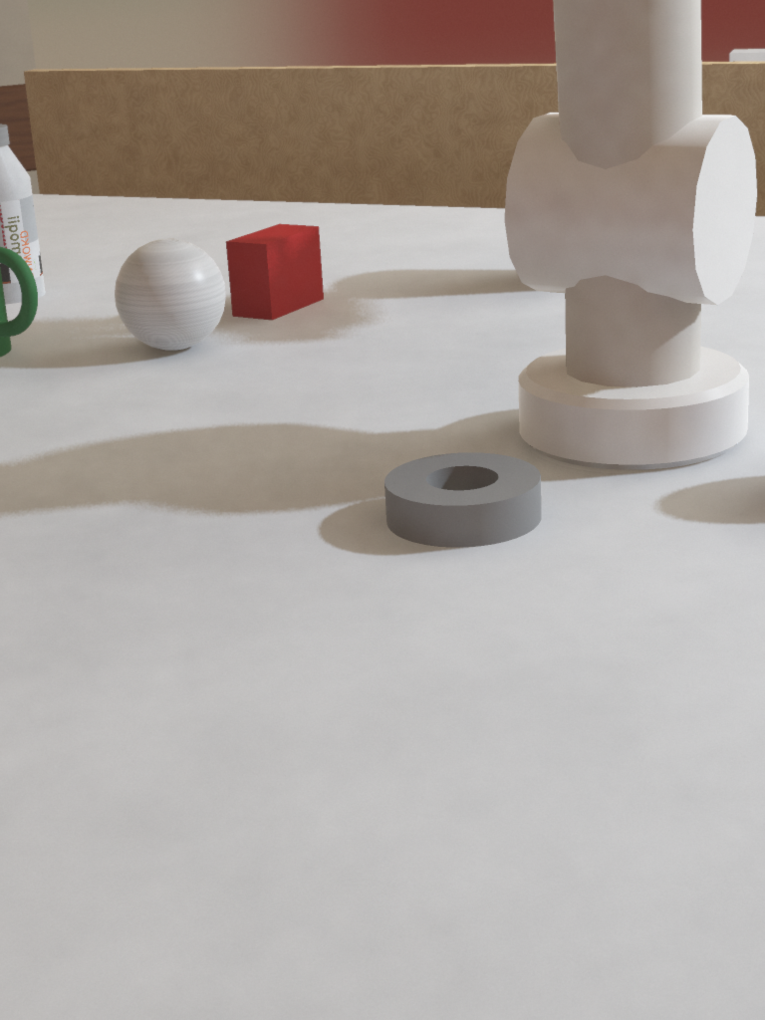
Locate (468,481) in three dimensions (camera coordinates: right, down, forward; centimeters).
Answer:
(3.9, -1.3, 71.7)

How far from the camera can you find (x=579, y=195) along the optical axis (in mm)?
730

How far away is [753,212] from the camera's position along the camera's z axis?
772 millimetres

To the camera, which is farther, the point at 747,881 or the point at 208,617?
the point at 208,617

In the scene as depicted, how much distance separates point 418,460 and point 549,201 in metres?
0.136

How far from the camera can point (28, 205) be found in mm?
1153

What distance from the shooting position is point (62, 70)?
1773mm

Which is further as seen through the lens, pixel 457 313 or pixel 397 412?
pixel 457 313

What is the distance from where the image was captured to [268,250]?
1.055 metres

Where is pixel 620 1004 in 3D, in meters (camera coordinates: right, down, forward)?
(0.059, 0.122, 0.391)

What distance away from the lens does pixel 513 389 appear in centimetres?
88.7

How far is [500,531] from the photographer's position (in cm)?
67.5

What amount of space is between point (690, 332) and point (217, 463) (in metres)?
0.241

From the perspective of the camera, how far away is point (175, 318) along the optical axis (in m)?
0.973

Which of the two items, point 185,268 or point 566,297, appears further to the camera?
point 185,268

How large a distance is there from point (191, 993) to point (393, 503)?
0.314 meters

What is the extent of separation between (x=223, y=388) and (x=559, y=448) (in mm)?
241
